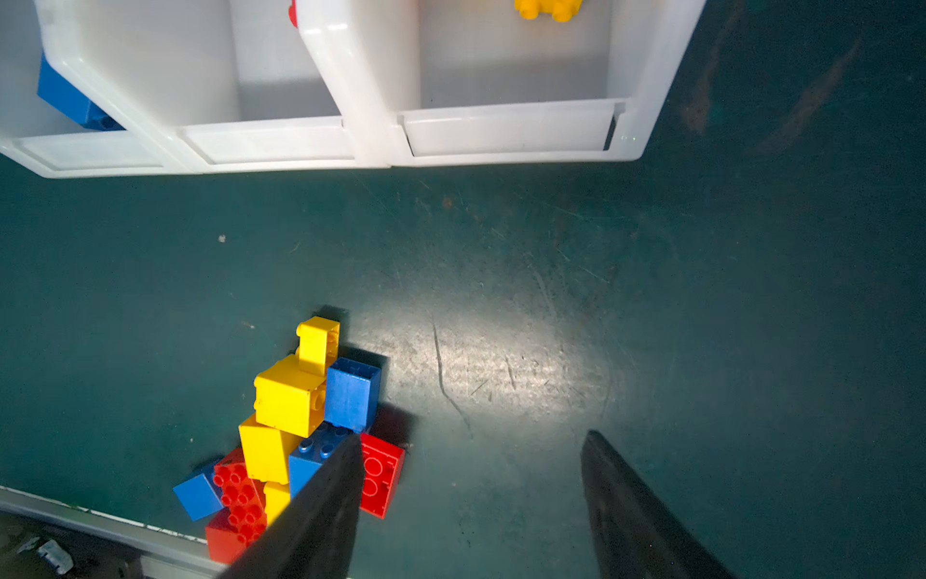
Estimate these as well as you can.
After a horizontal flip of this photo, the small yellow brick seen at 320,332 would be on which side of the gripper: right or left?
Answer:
Right
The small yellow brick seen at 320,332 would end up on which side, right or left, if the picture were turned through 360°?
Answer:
Left
